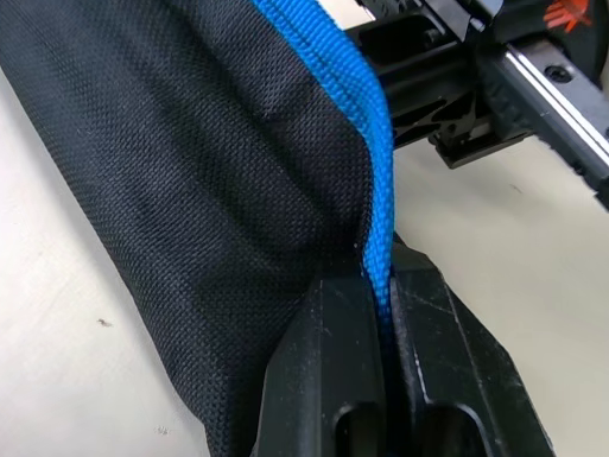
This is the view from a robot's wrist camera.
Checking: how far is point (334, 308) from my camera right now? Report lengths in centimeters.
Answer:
about 7.0 centimeters
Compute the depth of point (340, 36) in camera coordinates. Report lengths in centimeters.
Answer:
about 8.9 centimeters
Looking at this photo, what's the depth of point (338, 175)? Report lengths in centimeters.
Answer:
about 9.4 centimeters
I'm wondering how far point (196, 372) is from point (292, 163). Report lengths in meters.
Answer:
about 0.044 meters
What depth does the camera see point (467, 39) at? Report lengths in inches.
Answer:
about 4.1 inches
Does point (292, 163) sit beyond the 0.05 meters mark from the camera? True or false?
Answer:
true
